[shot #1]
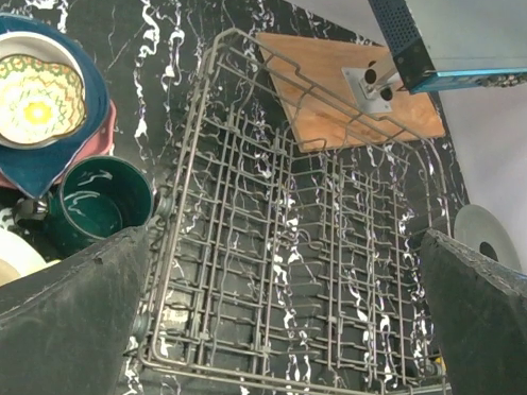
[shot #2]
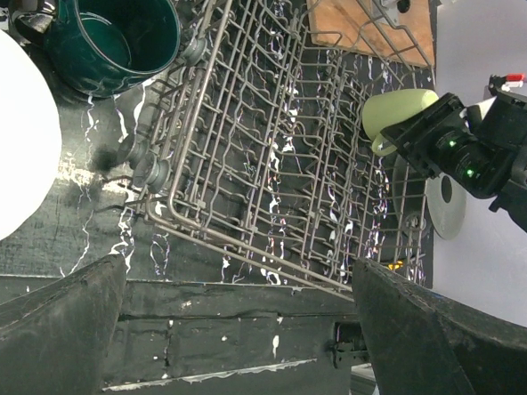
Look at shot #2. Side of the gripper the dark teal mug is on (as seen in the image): left
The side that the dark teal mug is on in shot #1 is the left.
